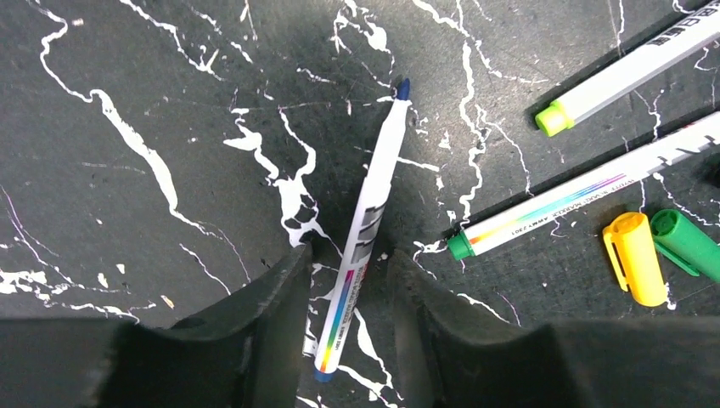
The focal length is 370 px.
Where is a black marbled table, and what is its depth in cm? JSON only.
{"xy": [127, 127], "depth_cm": 13.0}
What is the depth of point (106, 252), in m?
0.15
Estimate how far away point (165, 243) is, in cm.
15.0
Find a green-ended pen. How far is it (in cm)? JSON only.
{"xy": [586, 191], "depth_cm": 12.8}
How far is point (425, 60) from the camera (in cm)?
11.9
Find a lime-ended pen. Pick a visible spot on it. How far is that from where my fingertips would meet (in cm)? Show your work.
Where the fingertips would meet: at (348, 254), depth ≈ 14.9 cm
Lime-ended pen: at (628, 72), depth ≈ 11.2 cm
Forward = object depth - fingertip depth = 11.2 - 14.9 = -3.7 cm
Right of the fingertips ≈ 8.7 cm
Down from the fingertips ≈ -6.0 cm
Total distance = √(forward² + right² + down²) = √((-3.7)² + 8.7² + (-6.0)²) = 11.2 cm
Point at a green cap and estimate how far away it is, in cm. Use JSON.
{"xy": [688, 242], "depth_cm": 13.3}
